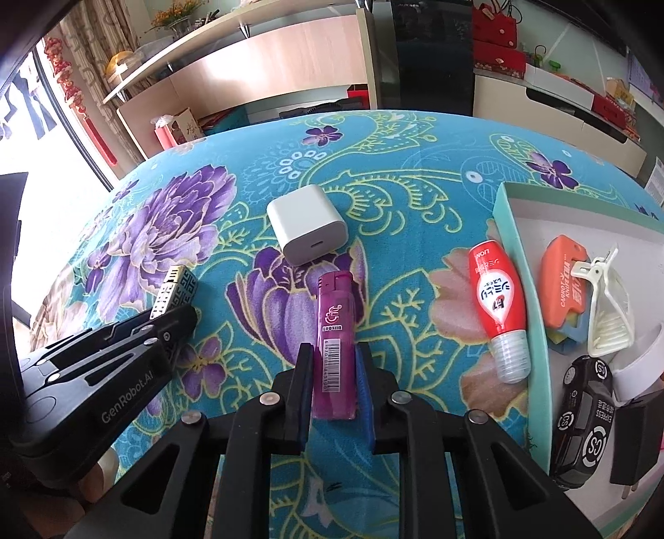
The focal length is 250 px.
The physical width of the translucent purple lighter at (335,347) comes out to 1.8 centimeters.
